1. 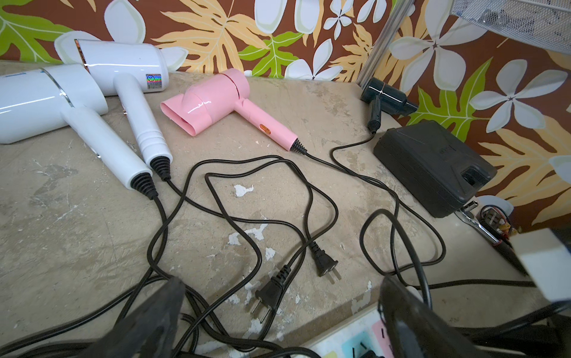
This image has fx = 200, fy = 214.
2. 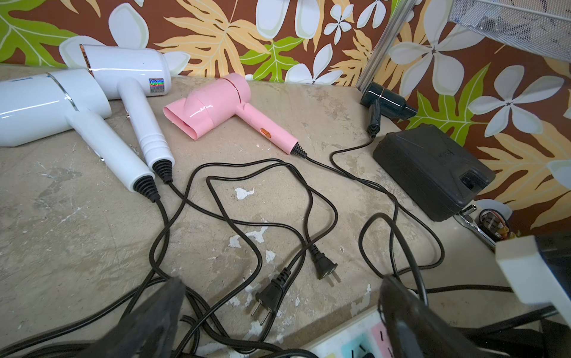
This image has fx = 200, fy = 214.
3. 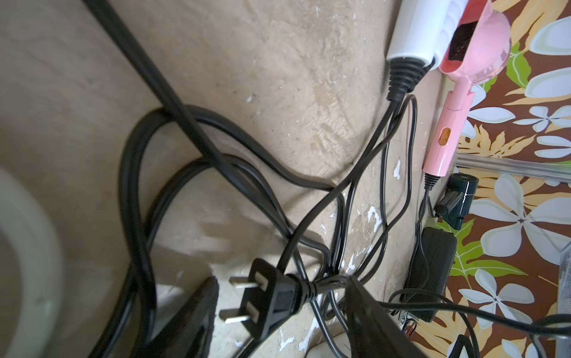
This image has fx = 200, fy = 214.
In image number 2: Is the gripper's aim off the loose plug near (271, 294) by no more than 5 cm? no
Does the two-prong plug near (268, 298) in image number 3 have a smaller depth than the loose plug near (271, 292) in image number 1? yes
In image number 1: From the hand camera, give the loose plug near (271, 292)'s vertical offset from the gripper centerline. 11.5 cm down
